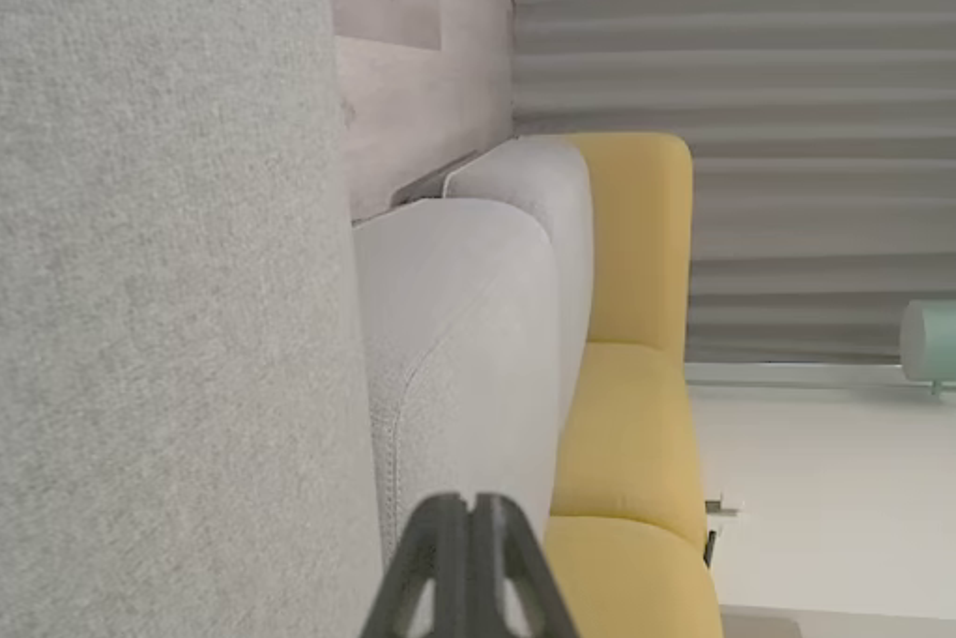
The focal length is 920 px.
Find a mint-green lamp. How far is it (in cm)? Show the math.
Pixel: (941, 339)
Edge pixels: (941, 300), (941, 393)
Span in the image = 393 - 300 = 93 px
True span: about 31.9 cm
Depth = focal length * true span / span in the image = 920 * 31.9 / 93 = 315.6 cm
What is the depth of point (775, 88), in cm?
337.5
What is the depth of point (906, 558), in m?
2.220
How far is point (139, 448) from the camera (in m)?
0.200
